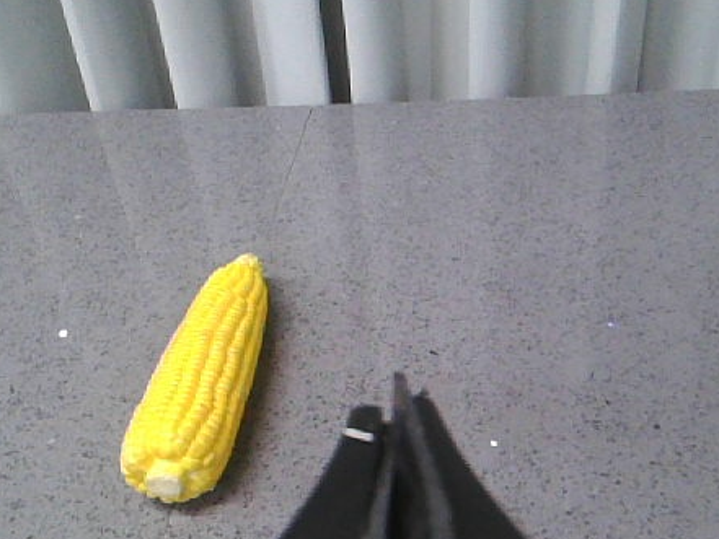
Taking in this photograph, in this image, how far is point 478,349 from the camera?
46.3cm

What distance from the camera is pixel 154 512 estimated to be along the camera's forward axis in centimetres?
38.9

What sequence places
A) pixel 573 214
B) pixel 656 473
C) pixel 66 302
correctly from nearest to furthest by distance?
pixel 656 473
pixel 66 302
pixel 573 214

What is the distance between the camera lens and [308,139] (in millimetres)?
704

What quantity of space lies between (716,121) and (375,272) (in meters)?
0.349

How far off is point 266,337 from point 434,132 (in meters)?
0.292

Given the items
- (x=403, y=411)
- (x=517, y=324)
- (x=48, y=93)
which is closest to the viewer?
(x=403, y=411)

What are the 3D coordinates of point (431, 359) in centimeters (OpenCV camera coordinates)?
(4.1, 5.1, 46.0)

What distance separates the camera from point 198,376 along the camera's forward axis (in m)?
0.396

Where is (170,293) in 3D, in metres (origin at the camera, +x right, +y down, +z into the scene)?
(-0.124, 0.016, 0.530)

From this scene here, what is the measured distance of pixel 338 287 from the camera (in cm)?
52.4

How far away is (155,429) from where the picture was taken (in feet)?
1.220

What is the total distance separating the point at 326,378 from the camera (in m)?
0.455

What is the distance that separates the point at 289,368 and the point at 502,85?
405 millimetres

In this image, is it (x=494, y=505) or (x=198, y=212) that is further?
(x=198, y=212)

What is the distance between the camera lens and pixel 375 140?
0.695 metres

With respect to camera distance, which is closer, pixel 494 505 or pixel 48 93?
pixel 494 505

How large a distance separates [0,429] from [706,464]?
361 millimetres

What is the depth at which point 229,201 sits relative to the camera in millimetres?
626

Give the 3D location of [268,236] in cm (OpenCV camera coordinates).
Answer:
(-6.6, -2.4, 58.1)

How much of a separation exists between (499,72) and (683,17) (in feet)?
0.558

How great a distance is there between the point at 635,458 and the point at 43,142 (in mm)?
584

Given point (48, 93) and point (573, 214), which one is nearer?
point (573, 214)
